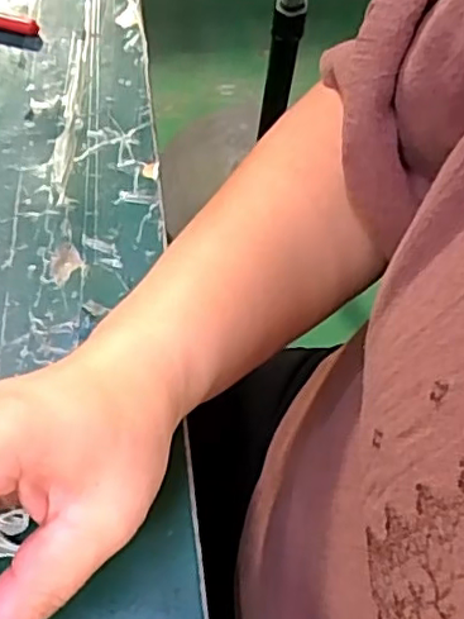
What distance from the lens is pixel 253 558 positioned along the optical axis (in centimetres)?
36.4

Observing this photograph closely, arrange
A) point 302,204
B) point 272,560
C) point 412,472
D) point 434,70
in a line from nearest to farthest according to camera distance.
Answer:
point 412,472 → point 434,70 → point 302,204 → point 272,560

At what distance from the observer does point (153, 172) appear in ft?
1.17

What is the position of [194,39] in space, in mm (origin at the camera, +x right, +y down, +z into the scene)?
(-87, -581, 1522)

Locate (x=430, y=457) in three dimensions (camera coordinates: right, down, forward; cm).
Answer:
(5.7, 4.4, 21.5)

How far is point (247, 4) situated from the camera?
4.884ft

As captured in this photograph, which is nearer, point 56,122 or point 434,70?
point 434,70

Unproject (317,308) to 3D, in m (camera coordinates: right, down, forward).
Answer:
(0.037, 0.000, 0.316)

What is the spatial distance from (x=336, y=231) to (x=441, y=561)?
14.8 centimetres

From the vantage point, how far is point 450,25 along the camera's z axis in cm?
26.5

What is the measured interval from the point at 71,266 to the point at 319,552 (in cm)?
16.7

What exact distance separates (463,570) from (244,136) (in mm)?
1149

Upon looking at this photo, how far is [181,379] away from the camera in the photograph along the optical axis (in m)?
0.25

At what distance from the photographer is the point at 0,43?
38.5cm

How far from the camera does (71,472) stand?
0.660ft

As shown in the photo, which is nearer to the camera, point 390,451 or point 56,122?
point 390,451

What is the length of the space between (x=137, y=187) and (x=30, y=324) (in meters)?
0.09

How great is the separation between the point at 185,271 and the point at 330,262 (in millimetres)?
72

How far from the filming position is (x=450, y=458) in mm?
208

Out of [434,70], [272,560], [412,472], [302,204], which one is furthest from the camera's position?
[272,560]

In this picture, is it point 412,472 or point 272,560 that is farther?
point 272,560

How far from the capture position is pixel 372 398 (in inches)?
10.03

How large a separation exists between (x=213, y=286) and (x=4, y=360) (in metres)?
0.11
